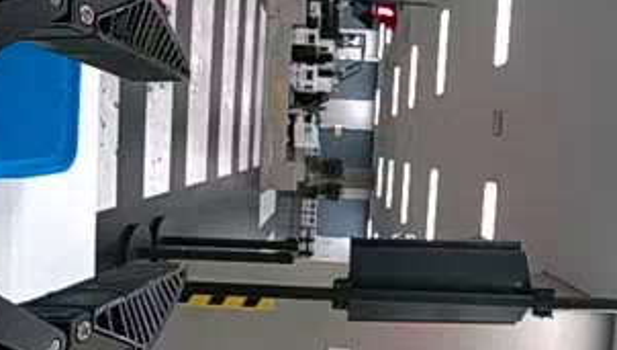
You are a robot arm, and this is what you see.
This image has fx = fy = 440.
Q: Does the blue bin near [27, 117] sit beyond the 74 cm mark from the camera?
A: no
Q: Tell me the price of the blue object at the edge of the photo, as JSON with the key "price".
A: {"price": "can't tell from the photo"}
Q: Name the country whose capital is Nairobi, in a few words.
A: Kenya, in East Africa
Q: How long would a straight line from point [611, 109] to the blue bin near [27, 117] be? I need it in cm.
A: around 289 cm
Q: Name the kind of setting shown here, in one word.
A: Indoors
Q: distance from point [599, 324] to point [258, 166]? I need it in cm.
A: around 480 cm
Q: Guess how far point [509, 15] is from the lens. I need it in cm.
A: around 408 cm
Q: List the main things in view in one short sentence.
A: There are two black gripper fingers, a blue container on a white surface, a striped floor, a dark panel on a pole, and rows of ceiling lights.
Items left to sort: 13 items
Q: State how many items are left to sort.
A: 13 items left
